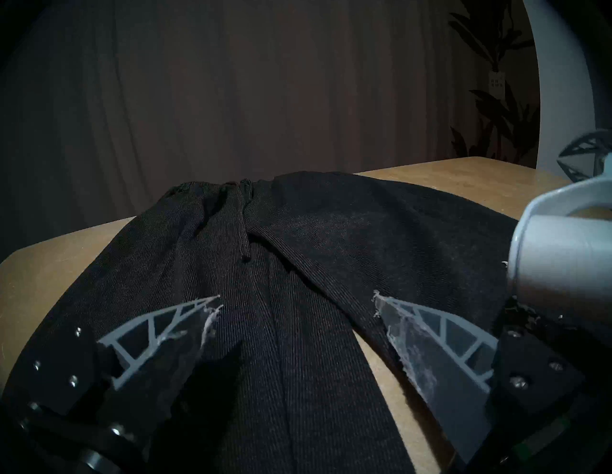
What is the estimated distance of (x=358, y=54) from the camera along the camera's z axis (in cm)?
93.7

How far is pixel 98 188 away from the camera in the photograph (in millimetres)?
892

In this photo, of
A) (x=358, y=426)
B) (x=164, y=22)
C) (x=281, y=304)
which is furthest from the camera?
(x=164, y=22)

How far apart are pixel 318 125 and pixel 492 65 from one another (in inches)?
34.60

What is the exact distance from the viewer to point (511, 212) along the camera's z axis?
0.249 meters

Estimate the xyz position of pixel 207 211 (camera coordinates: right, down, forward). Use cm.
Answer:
(-14.1, -3.6, 33.5)

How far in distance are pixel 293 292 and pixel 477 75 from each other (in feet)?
5.370

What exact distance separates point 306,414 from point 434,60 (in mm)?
1477

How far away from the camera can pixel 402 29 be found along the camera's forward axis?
0.915 meters

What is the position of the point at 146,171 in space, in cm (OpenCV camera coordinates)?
(-68.3, -28.0, 94.3)

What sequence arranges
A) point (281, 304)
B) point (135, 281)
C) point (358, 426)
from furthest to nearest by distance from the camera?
point (135, 281) → point (281, 304) → point (358, 426)

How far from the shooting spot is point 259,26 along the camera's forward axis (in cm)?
84.2

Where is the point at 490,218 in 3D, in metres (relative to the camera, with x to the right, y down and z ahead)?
(0.199, -0.018, 0.223)

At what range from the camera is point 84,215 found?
0.913 meters

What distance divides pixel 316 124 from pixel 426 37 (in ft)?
2.380

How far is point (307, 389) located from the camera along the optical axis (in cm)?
10.7

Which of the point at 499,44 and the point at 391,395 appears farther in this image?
the point at 499,44

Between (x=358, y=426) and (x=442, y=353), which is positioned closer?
(x=442, y=353)

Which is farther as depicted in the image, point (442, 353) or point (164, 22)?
point (164, 22)

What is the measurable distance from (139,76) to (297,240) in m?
1.101

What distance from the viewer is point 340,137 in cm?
109.1

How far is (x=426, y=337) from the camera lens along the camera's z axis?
0.246 ft

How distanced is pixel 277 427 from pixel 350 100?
119.1cm
